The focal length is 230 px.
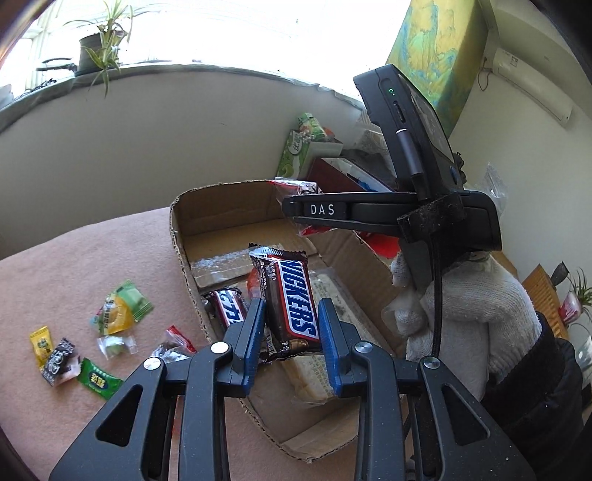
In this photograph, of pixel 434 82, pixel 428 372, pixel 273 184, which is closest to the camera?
pixel 428 372

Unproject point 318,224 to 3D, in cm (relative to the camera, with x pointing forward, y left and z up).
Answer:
(11.7, -1.4, 1.1)

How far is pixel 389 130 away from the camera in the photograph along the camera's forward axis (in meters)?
0.09

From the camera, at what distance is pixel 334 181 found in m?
0.73

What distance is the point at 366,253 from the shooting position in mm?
223

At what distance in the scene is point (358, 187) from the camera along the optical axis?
67.2 centimetres

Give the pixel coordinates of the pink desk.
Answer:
(74, 266)

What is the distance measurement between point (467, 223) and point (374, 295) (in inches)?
6.27

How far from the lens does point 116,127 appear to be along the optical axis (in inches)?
15.44

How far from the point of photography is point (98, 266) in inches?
6.93

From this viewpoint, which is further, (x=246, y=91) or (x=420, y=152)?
(x=246, y=91)

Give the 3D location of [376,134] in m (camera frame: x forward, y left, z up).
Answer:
(0.965, -0.414, 0.545)

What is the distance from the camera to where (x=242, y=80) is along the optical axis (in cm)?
52.2

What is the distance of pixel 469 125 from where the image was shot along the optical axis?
1340mm

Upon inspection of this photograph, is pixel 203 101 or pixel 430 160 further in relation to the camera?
pixel 203 101

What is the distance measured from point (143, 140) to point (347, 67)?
1796 mm

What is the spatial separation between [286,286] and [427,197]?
7.5 centimetres

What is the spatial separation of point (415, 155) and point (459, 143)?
87.12 inches

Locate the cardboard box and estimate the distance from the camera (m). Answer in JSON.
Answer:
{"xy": [207, 211], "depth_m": 0.235}
